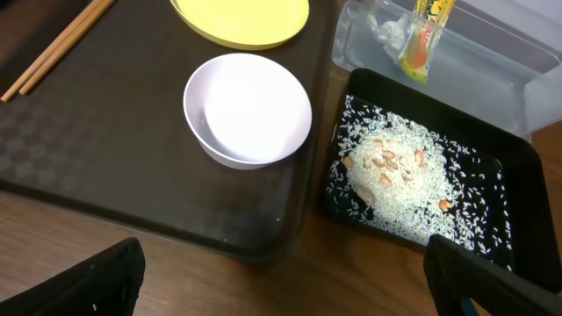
Input: Which way should the black tray located at (510,157) slide to reach the nearer side edge of the photo, right or left?
[A] right
[B] left
Output: A
Input: Would turning the camera to the left make the brown tray located at (102,154) drift toward the edge of the frame?
[A] no
[B] yes
Output: A
